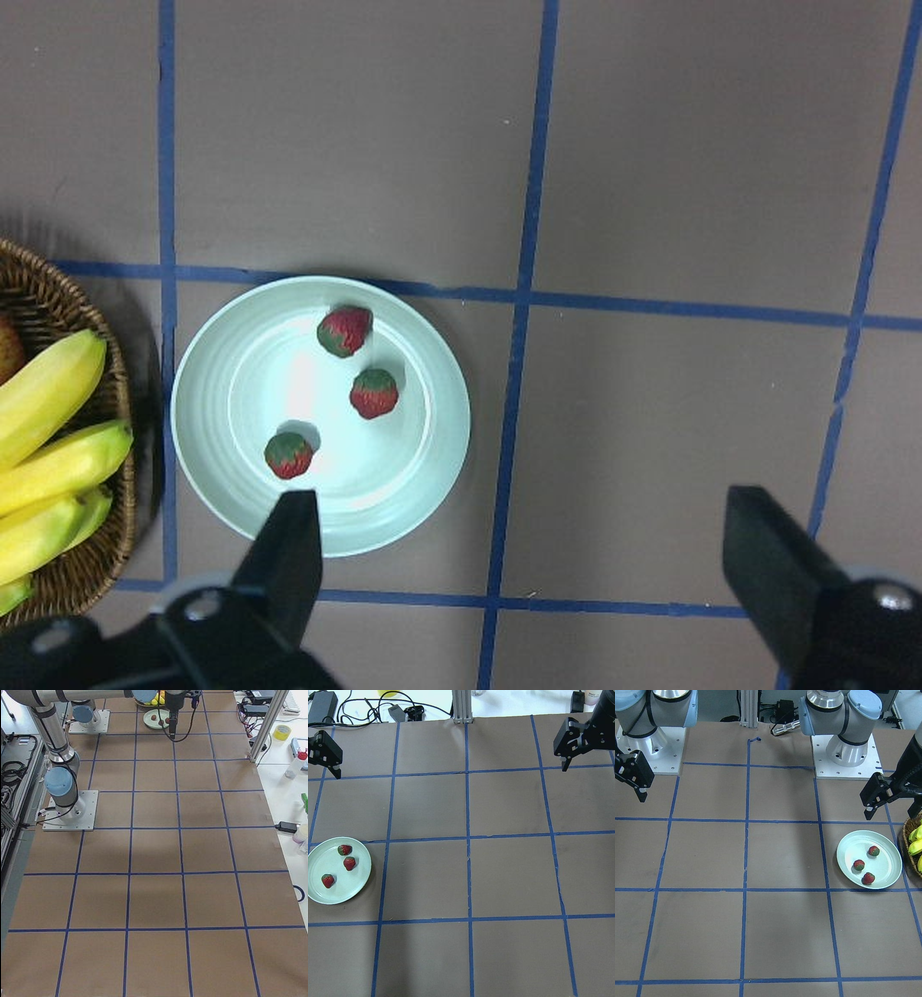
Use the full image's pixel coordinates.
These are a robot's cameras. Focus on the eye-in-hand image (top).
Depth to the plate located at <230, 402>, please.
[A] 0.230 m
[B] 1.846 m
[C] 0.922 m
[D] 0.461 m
D
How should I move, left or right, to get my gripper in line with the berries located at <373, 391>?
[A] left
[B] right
A
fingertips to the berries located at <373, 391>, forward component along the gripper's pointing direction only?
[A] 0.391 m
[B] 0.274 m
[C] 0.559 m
B
